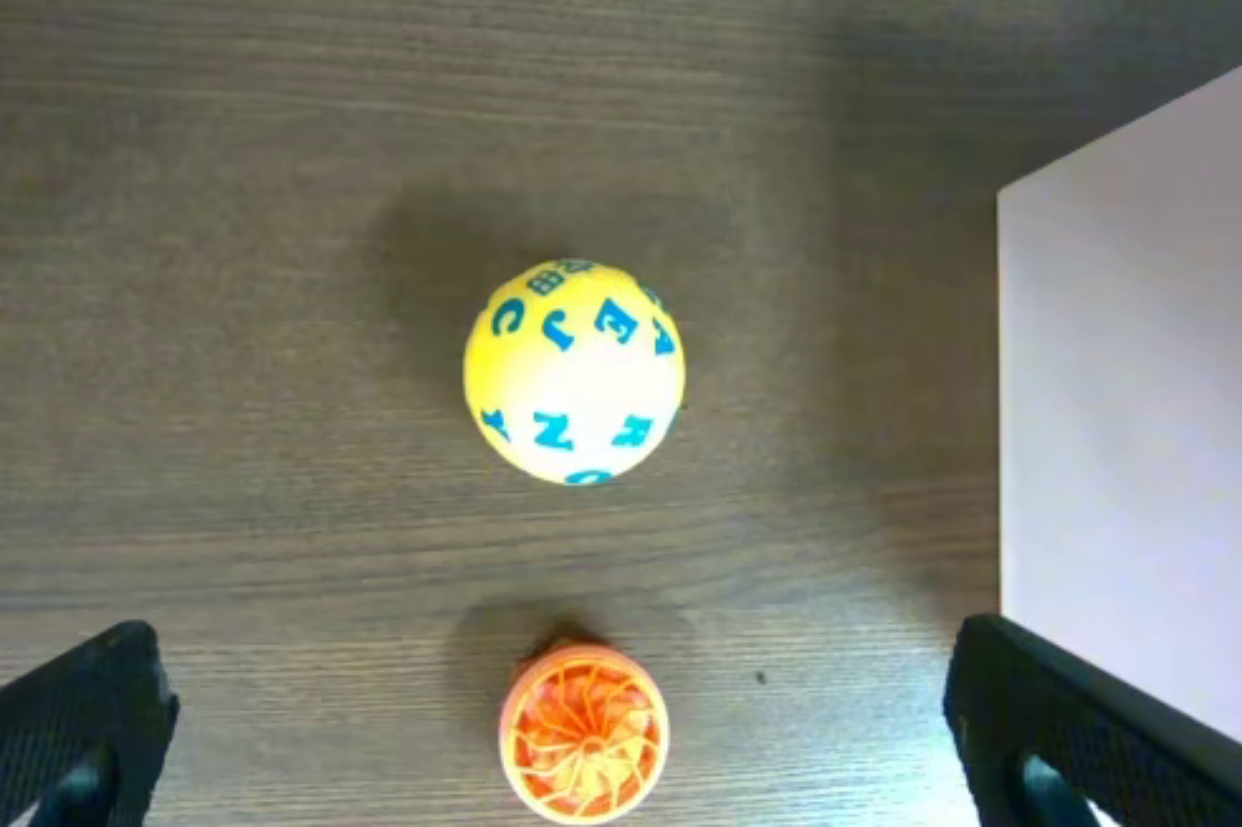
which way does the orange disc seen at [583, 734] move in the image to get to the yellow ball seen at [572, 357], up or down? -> up
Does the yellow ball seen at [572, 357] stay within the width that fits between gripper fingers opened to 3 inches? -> yes
